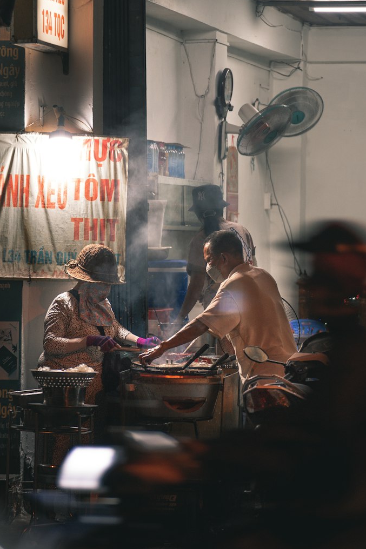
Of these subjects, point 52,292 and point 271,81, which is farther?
point 271,81

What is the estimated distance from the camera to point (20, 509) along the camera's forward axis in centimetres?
665

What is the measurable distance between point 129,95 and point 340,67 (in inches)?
275

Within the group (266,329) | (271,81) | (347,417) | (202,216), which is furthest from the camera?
(271,81)

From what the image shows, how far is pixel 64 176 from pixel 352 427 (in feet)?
13.9

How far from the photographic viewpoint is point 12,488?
6.72 meters

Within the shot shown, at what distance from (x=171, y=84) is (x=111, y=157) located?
334 cm

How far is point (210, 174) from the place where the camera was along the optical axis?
1072 centimetres

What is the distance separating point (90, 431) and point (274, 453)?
2895 mm

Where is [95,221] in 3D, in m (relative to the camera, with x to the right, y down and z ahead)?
(-0.67, -0.40, 7.31)

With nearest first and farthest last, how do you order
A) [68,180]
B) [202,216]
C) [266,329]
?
1. [266,329]
2. [68,180]
3. [202,216]

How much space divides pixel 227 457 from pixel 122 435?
1.35 feet

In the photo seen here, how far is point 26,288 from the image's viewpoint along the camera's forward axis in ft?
24.1

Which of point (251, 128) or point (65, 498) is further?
point (251, 128)

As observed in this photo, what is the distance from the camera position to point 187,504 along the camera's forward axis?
17.8 ft

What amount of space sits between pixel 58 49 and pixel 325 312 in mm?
4256

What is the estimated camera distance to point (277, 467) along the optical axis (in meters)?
3.60

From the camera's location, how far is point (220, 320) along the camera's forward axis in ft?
19.7

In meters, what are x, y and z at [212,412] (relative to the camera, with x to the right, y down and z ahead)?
(0.18, 0.83, 5.82)

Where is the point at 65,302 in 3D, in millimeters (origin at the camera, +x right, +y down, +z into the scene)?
(-833, 201, 6793)

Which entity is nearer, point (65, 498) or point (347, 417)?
point (347, 417)

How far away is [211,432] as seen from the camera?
595 centimetres

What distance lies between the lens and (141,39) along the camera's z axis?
298 inches
